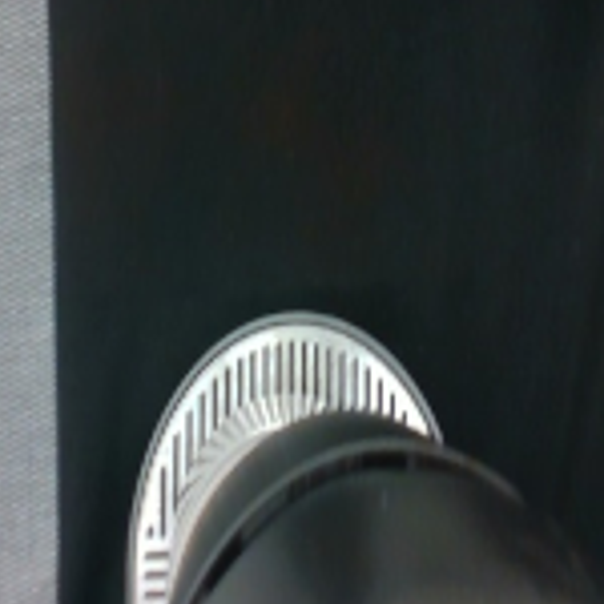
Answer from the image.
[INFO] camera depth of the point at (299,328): 44.5 centimetres
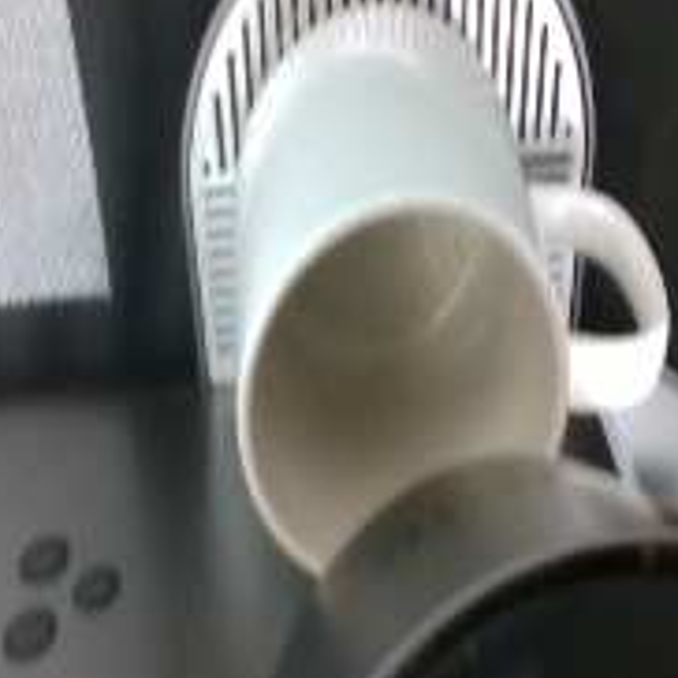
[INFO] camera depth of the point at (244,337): 25.5 centimetres
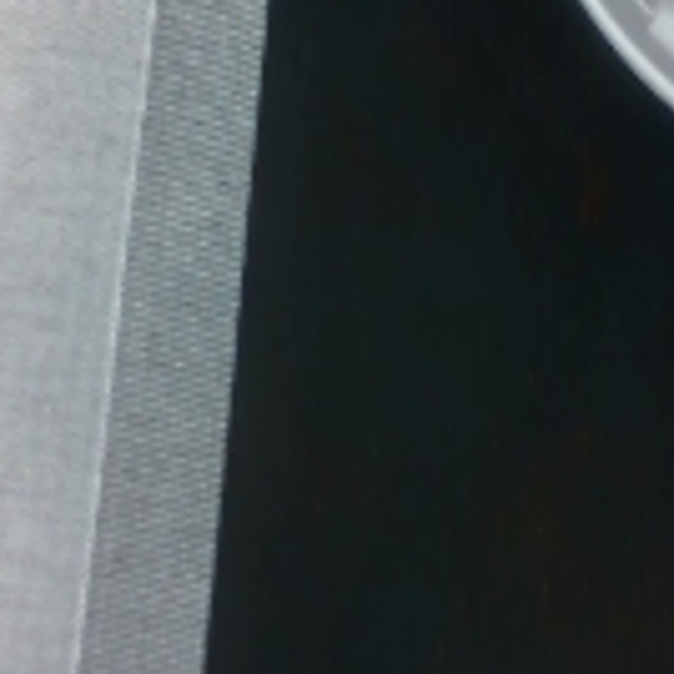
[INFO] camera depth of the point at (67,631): 42.5 centimetres
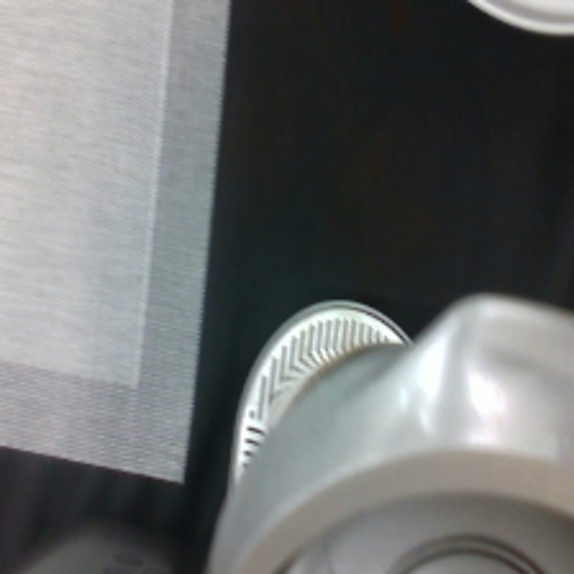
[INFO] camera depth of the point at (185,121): 46.5 centimetres
